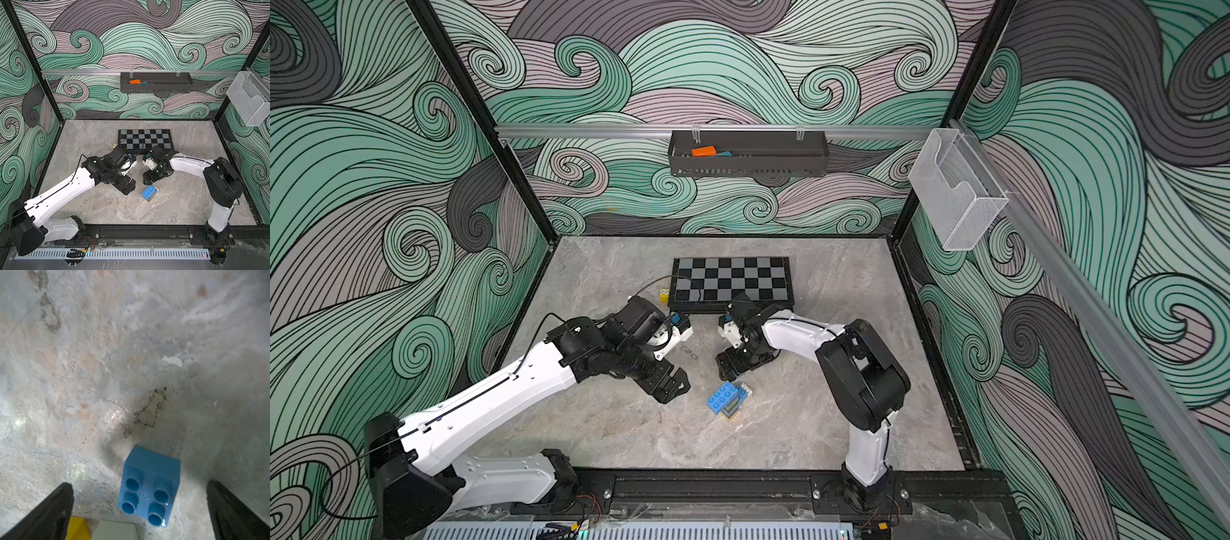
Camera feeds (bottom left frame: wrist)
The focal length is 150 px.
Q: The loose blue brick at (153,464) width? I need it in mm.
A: In reality, the loose blue brick at (153,464) is 31 mm wide.
